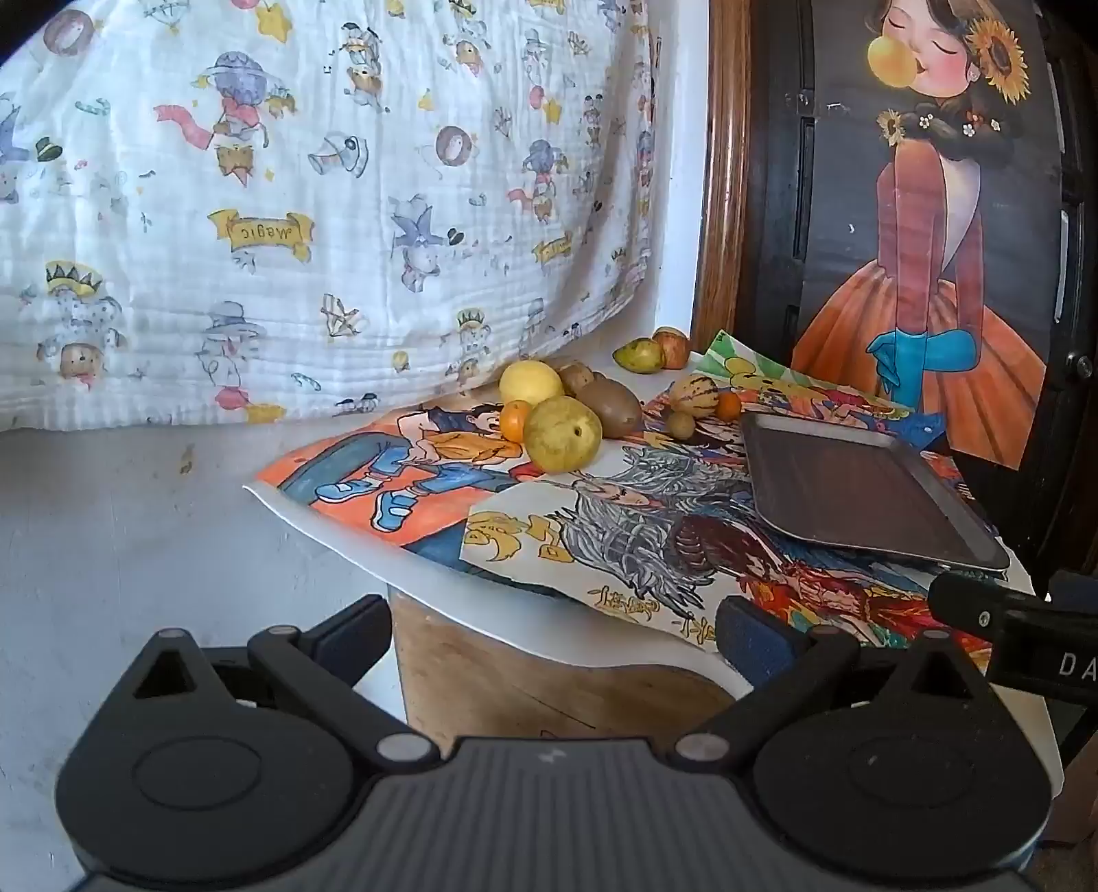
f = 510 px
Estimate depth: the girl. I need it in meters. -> about 0.815 m
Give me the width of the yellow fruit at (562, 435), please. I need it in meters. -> about 0.052 m
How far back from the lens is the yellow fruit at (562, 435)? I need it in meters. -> about 0.330 m
